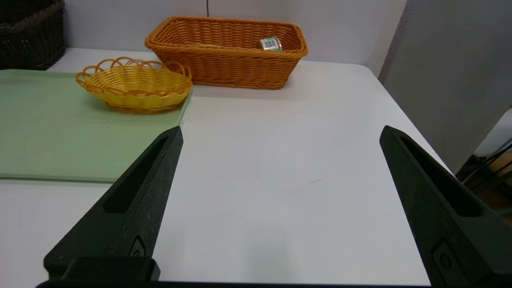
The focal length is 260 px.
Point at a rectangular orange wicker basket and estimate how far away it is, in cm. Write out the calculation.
Position in the image: (226, 50)
Endpoints: (146, 47), (302, 57)
Apparent size = sqrt((302 - 146)^2 + (57 - 47)^2) = 156 px
Real size ≈ 26.7 cm
Distance = focal length * real size / apparent size = 260 * 26.7 / 156 = 44.5 cm
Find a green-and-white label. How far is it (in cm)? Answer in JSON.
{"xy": [270, 43], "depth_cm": 52.4}
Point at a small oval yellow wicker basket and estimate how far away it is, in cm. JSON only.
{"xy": [135, 85], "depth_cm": 46.2}
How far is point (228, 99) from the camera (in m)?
0.48
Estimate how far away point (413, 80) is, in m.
0.88
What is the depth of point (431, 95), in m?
0.84
